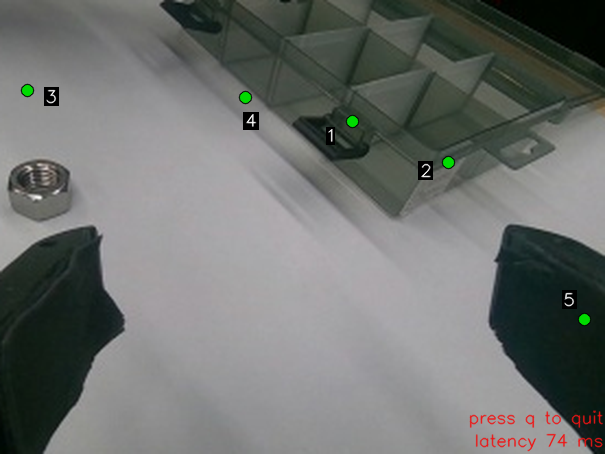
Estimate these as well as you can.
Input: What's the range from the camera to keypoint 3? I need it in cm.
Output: About 21.8 centimeters from the camera.
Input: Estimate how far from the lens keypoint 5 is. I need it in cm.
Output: Looks like 7.7 centimeters.
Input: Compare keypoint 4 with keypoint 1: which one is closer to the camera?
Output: Closer: keypoint 1
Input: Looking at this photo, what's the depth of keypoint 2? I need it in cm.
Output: About 20.8 centimeters.
